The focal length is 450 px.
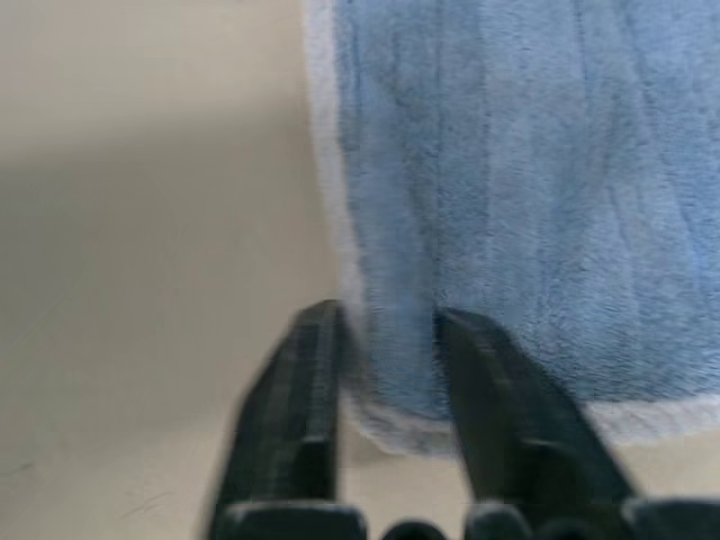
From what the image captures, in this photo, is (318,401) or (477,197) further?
(477,197)

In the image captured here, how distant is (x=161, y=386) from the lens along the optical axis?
0.329ft

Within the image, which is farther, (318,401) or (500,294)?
(500,294)

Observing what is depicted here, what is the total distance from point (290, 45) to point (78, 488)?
11.4cm

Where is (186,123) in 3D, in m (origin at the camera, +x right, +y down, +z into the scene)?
(-0.041, -0.036, 0.109)

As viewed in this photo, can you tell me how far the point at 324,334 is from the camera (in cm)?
8.0

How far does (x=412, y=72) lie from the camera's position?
10.4 cm

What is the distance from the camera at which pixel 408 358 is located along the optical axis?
9.4 centimetres

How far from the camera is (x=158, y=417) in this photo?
0.327ft

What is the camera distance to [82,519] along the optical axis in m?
0.096

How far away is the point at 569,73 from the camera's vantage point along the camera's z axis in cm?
10.6

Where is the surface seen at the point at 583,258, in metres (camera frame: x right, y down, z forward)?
(0.052, -0.003, 0.100)

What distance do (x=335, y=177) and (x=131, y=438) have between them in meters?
0.074

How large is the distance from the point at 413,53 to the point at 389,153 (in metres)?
0.026

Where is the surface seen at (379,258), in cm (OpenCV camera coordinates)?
(0.5, -0.2, 9.6)

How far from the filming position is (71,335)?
101mm

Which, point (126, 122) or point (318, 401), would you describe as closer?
point (318, 401)

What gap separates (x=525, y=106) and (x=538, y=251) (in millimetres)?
35

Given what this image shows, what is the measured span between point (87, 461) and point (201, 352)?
0.034 meters

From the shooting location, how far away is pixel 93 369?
0.100m
